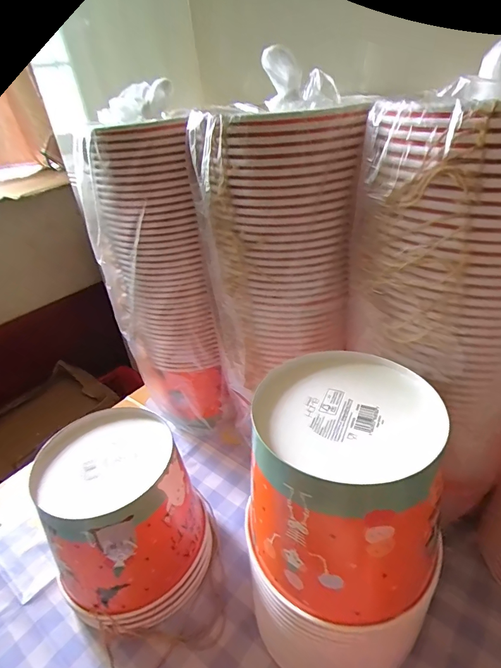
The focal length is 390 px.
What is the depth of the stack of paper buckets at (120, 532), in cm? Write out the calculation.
Edge pixels: (86, 415), (156, 625)
Actual size ≈ 23.0 cm
Size in pixels = sqrt((156 - 86)^2 + (625 - 415)^2) = 221 px
Depth = focal length * actual size / size in pixels = 390 * 23.0 / 221 = 40.6 cm
